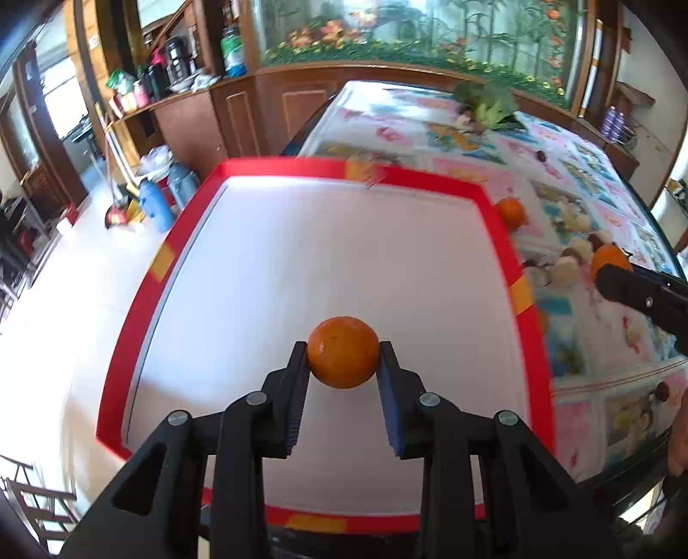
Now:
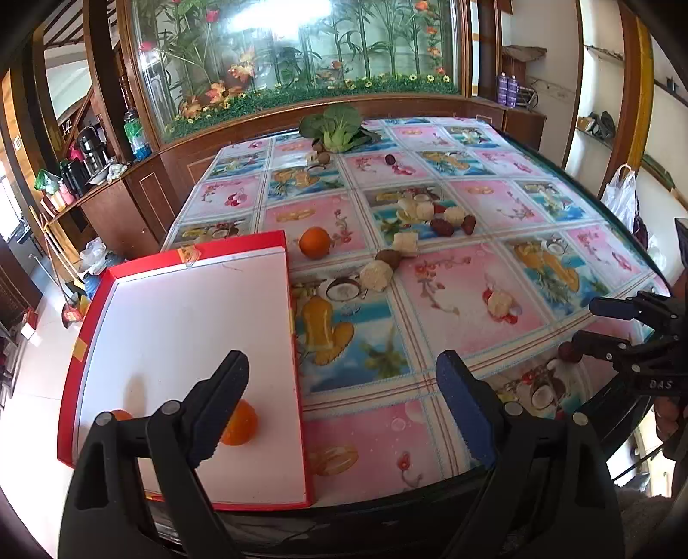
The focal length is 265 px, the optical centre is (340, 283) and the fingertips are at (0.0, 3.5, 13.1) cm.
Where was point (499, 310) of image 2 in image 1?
[630, 338]
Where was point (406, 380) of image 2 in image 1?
[584, 381]
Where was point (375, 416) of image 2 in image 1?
[563, 412]
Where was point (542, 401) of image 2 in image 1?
[642, 425]
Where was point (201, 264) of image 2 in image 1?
[377, 188]
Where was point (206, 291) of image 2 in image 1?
[381, 221]
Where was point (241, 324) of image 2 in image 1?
[434, 277]
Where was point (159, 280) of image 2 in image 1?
[302, 191]
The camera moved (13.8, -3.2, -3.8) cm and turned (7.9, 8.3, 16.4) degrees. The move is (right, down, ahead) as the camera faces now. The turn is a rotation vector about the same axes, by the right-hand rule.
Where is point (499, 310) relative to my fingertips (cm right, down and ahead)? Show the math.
Match in image 1: (630, 338)
Lens distortion: too large to triangulate
Depth by eye ≈ 21.7 cm
Right of the camera ≈ 14.9 cm
Down from the camera ≈ 2.6 cm
Offset = (right, down, depth) - fingertips = (14.9, 2.6, 21.7) - (0.0, 3.5, 13.1) = (14.9, -0.9, 8.6) cm
Would closing now pinch that exact spot? no
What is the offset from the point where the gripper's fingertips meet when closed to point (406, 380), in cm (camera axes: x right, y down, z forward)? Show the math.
Match in image 1: (584, 381)
Lens distortion: too large to triangulate
Depth by eye ≈ 18.7 cm
Right of the camera ≈ 5.0 cm
Down from the camera ≈ 7.4 cm
Offset = (right, down, depth) - fingertips = (5.0, 7.4, 18.7) - (0.0, 3.5, 13.1) = (5.0, 3.9, 5.6) cm
Would closing now pinch that exact spot? no
